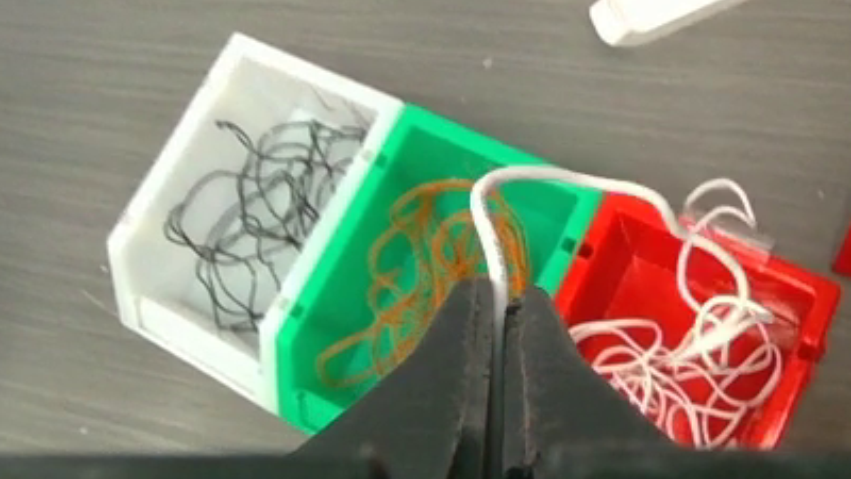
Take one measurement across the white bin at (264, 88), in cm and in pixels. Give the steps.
Physical size: about 18.2 cm
Edge pixels: (178, 354), (302, 60)
Size in the image = sqrt((302 - 178)^2 + (354 - 60)^2) = 319 px
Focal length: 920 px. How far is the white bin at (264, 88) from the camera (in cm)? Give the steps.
Depth = focal length * physical size / size in the image = 920 * 18.2 / 319 = 52.5 cm
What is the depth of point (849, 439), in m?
0.47
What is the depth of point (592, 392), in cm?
9.5
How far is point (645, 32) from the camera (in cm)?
54.9
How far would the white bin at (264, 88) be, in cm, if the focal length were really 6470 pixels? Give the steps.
Depth = focal length * physical size / size in the image = 6470 * 18.2 / 319 = 369.1 cm
